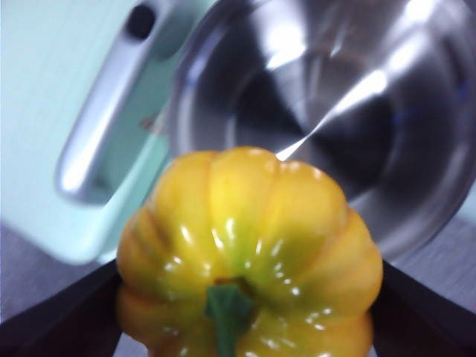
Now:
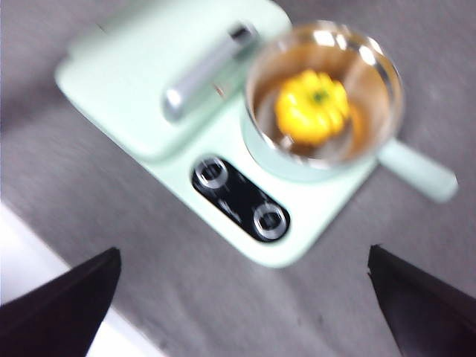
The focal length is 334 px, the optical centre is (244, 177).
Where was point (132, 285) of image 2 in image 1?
out of view
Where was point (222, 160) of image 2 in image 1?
hidden
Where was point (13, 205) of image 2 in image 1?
out of view
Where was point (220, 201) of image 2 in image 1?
hidden
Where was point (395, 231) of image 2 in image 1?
out of view
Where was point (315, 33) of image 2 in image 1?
out of view
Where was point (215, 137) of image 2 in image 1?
hidden
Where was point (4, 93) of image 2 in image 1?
out of view
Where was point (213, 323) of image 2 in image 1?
out of view
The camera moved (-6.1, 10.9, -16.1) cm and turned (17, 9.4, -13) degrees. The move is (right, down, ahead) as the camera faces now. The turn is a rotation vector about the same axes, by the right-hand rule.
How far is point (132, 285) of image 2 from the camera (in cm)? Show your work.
Same point in image 1: out of view, so can't triangulate
Depth by eye ≈ 40.5 cm
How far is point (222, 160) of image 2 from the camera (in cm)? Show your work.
Same point in image 1: hidden, so can't triangulate
Depth by eye ≈ 39.3 cm
